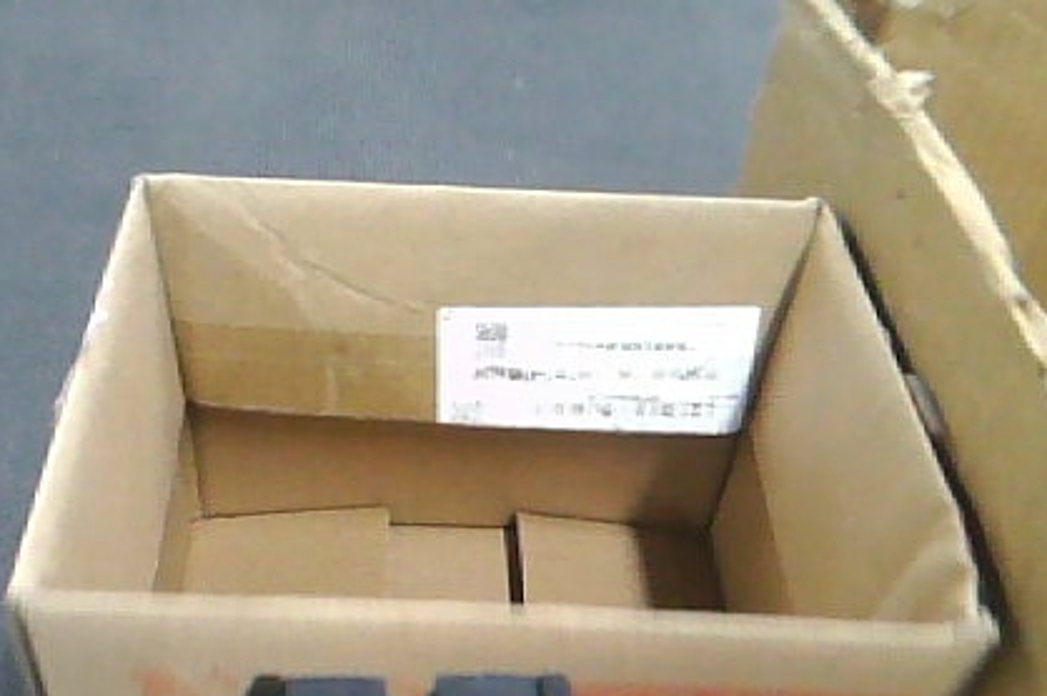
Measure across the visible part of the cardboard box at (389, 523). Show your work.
Physical size ≈ 18.2 cm
Endpoints: (44, 480), (979, 597)
Size in the image = √((979 - 44)² + (597 - 480)²) = 942 px
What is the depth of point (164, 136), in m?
0.643
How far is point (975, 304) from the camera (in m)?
0.263
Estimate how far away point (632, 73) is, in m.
0.702
